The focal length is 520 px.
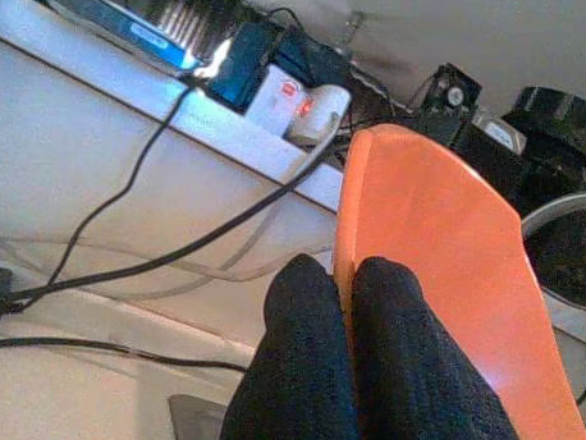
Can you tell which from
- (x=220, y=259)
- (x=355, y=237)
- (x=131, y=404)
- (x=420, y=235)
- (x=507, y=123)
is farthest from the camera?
(x=507, y=123)

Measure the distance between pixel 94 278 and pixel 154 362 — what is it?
0.10 metres

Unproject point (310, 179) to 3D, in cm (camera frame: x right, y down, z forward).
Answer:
(1.6, -3.6, 48.5)

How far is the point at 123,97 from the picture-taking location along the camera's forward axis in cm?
41.8

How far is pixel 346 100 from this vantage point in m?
0.48

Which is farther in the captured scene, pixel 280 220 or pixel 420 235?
pixel 280 220

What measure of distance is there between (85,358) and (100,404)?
6.0cm

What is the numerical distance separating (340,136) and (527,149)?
0.35 meters

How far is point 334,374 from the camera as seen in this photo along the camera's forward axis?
0.07 m

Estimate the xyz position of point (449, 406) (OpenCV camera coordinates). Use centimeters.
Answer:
(1.9, 2.2, 6.0)

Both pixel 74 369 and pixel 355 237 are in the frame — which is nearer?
pixel 355 237

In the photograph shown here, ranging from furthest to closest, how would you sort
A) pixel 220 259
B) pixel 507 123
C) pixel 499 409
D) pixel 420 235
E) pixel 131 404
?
pixel 507 123
pixel 220 259
pixel 131 404
pixel 420 235
pixel 499 409

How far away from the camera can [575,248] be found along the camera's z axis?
2.067 feet

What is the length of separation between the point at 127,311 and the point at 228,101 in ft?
0.69

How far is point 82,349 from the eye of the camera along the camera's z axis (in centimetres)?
42.9

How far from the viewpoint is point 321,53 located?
1.688 feet

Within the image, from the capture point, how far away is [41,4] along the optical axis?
0.38 m

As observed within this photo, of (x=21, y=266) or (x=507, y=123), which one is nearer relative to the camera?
(x=21, y=266)

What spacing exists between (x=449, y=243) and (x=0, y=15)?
1.173 feet

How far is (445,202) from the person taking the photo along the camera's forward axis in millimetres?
183

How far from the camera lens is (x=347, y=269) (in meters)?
0.10

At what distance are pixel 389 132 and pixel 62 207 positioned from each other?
360 mm

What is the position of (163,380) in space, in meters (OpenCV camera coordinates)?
(-0.113, 0.141, 0.445)
